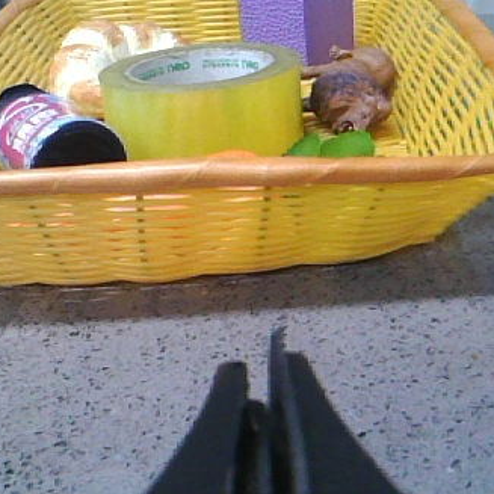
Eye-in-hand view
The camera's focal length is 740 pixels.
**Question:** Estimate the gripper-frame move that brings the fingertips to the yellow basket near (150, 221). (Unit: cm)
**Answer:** left by 4.0cm, down by 2.6cm, forward by 15.1cm

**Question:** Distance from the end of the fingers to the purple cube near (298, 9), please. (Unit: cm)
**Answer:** 41.4cm

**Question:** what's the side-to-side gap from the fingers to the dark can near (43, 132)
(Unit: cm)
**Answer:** left by 9.8cm

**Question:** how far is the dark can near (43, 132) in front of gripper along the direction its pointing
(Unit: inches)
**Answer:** 9.0in

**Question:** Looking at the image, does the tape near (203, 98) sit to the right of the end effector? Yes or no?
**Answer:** no

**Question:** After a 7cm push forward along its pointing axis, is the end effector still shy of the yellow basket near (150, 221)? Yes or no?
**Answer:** yes

